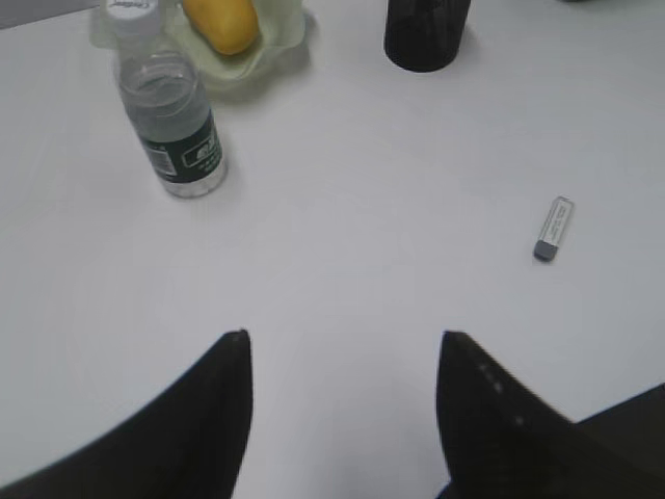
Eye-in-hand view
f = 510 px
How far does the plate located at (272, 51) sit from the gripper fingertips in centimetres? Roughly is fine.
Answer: 41 cm.
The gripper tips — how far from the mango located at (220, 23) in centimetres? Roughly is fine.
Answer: 44 cm.
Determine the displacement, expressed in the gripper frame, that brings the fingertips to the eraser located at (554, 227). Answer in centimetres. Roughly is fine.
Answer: 17 cm right / 7 cm down / 29 cm forward.
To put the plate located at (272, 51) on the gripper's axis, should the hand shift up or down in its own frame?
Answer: Up.
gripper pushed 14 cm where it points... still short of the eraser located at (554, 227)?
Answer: Yes.
